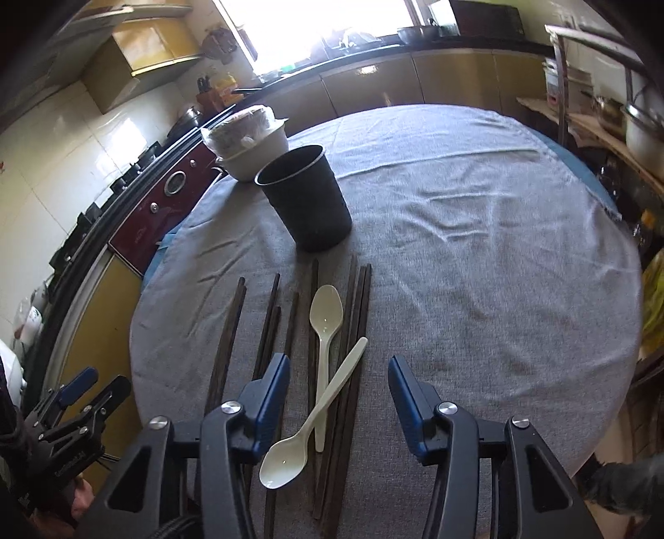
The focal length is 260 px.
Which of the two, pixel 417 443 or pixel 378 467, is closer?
pixel 417 443

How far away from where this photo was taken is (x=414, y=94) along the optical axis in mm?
878

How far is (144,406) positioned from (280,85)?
4.187 feet

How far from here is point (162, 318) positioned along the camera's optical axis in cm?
34.8

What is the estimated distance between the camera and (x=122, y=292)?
1.387 ft

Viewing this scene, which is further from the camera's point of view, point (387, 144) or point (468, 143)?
point (387, 144)

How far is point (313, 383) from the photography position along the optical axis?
0.665 feet

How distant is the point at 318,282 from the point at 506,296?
0.19 metres

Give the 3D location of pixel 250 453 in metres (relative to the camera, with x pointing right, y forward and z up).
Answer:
(-0.027, 0.064, -0.050)

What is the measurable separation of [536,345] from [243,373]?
0.874 ft

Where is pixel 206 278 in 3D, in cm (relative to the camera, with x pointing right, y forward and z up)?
(-19.9, 35.5, 2.1)

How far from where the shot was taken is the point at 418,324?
0.662 feet

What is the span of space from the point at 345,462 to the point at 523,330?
0.17m

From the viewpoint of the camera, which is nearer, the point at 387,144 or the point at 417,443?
the point at 417,443

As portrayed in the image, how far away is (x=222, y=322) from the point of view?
0.943 feet

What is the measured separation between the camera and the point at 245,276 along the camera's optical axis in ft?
1.05

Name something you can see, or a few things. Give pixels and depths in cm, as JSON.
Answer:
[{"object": "black holder", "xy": [307, 199], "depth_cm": 23.9}, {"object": "crossed spoons", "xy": [326, 331], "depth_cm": 22.1}, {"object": "tabletop", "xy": [498, 290], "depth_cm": 19.1}]

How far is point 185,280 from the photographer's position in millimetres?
382
